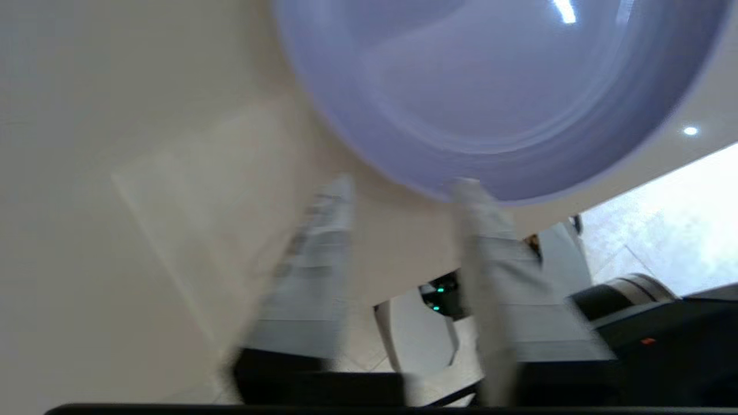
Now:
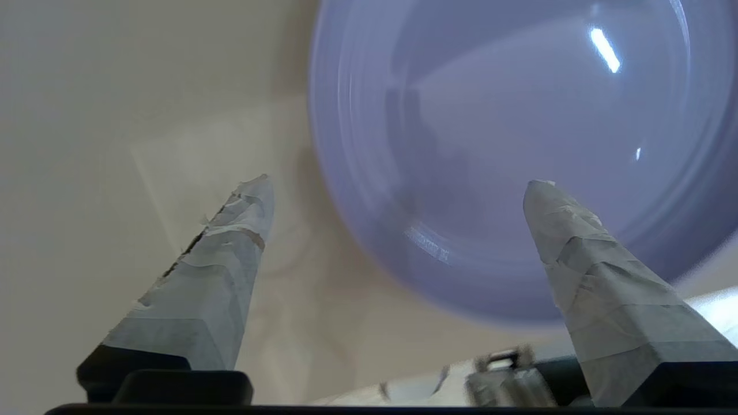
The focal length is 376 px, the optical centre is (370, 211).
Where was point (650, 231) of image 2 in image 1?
[615, 102]
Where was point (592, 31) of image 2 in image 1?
out of view
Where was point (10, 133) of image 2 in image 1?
out of view
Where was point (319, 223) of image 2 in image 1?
[301, 143]
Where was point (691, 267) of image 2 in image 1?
[657, 123]
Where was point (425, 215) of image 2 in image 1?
[401, 117]
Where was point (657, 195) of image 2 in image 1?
[617, 68]
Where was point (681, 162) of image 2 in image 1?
[634, 33]
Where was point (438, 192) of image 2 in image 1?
[410, 93]
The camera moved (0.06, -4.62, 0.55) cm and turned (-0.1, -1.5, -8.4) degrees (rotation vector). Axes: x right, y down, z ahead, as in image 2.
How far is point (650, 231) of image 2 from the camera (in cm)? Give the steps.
Same point in image 1: (615, 102)
Lens distortion: small
Without the rotation = (615, 102) rotated by (0.1, 1.5, 8.4) degrees = (643, 138)
Shift in y = 138 - 231 = -93 px
Pixels from centre = 138 - 211 = -73 px
Depth = (focal length · move down - pixels from centre · move ahead) / shift = (376 · (-4.62) - (-73) · 0.55) / (-93) = (-1737.12 - (-40.15)) / (-93) = -1696.97 / (-93) = 18.2 cm
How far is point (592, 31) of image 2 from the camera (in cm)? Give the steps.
Same point in image 1: out of view, so can't triangulate
Depth by eye ≈ 16.4 cm
